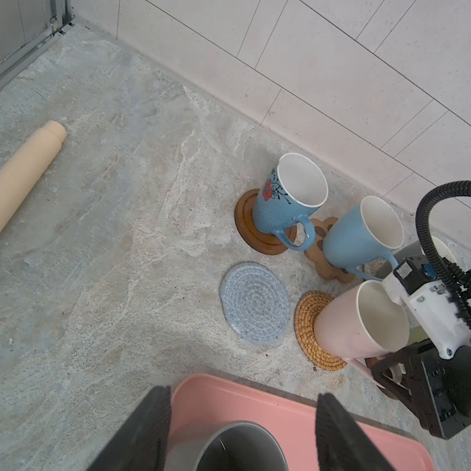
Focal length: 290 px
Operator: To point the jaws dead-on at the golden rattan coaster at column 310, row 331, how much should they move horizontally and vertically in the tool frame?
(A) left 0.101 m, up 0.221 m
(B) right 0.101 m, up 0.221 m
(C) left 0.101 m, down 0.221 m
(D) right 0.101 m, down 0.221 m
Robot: D
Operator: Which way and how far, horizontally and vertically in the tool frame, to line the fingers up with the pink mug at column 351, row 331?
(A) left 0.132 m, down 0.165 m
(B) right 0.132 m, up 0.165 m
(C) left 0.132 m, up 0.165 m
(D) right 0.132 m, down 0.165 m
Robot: D
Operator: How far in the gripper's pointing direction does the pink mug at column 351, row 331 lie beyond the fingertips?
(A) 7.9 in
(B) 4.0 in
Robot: A
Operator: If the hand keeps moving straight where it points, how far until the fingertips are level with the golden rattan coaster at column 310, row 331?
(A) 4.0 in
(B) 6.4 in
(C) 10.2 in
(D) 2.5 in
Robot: C
